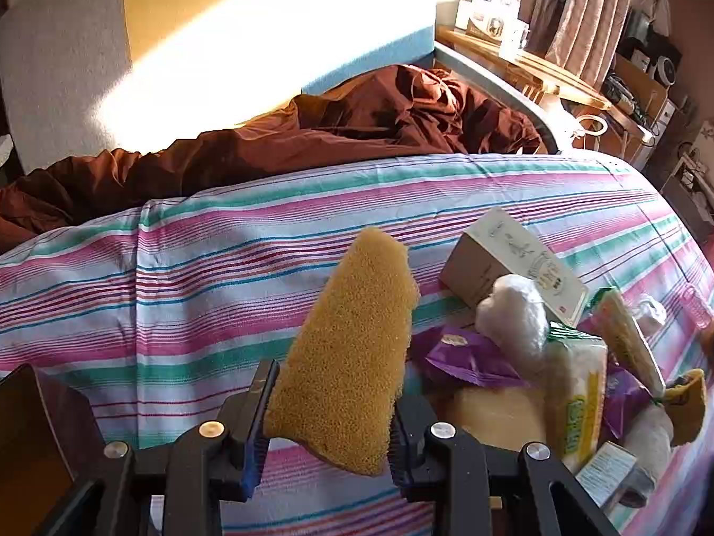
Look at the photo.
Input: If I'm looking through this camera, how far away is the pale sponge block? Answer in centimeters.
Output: 8.6
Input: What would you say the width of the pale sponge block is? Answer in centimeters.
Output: 3.2
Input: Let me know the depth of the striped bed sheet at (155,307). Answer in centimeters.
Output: 20.1
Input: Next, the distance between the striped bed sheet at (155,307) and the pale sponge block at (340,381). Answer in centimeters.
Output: 16.7
